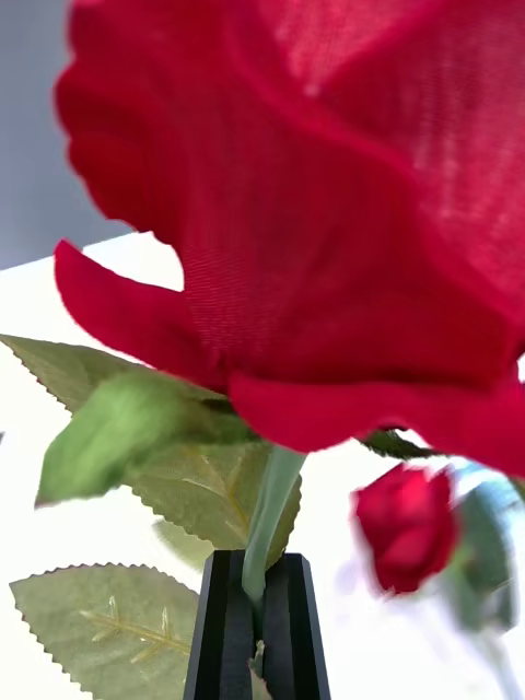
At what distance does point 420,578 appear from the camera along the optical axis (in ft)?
0.90

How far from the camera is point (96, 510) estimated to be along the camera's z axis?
0.30 meters

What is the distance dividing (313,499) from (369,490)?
5.2 centimetres

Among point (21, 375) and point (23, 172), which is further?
point (23, 172)

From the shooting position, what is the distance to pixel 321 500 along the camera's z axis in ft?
1.12

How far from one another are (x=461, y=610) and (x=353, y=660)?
3.70 inches

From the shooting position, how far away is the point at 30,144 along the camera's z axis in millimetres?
444

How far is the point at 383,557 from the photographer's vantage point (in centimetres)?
28.3

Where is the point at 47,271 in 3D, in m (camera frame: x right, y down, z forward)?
(-0.193, -0.071, 0.387)

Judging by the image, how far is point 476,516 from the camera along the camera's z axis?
34.3cm

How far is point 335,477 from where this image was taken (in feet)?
1.15

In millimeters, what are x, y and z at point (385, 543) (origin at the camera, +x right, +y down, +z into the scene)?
(83, 128, 283)

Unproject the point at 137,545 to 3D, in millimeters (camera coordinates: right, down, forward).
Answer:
(-86, 136, 298)

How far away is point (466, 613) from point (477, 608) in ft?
0.04

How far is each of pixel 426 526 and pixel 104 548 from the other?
217 mm

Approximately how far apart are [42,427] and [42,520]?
67 millimetres

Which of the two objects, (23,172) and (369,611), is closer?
(369,611)

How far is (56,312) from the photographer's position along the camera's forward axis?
0.37 m

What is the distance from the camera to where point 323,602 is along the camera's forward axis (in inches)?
12.01

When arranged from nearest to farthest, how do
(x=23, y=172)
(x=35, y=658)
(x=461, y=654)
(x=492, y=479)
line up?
(x=35, y=658), (x=461, y=654), (x=492, y=479), (x=23, y=172)

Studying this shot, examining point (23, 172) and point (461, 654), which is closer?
point (461, 654)

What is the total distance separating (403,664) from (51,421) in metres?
0.31

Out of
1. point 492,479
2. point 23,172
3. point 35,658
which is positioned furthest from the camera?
point 23,172
